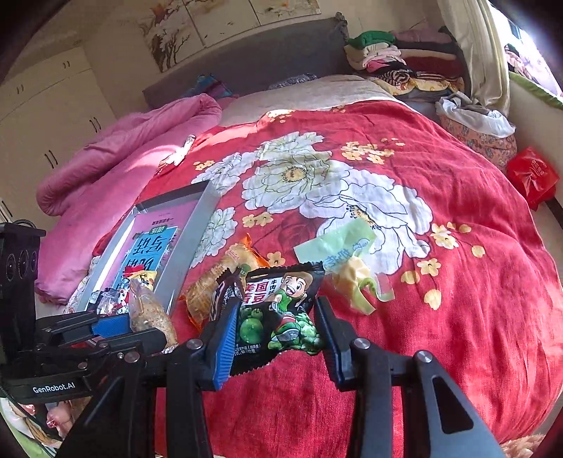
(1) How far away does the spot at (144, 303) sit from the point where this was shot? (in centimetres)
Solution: 13.4cm
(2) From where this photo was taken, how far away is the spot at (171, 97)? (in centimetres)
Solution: 164.5cm
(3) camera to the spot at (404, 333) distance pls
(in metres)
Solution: 0.125m
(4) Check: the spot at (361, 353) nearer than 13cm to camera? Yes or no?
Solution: Yes
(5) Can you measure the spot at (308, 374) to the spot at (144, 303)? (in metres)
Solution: 0.131m
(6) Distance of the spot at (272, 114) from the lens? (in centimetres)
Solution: 56.7cm
